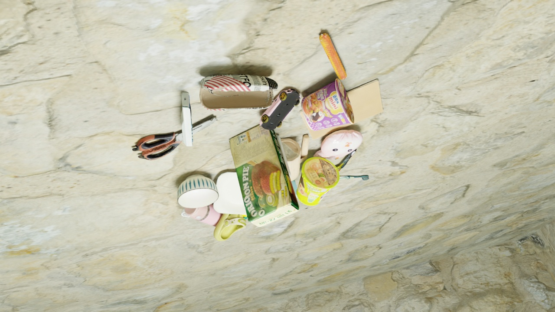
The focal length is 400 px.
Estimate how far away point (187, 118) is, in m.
0.865
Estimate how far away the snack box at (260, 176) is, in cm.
97.9
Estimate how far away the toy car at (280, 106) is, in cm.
94.9
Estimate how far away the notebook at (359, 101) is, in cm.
104.5
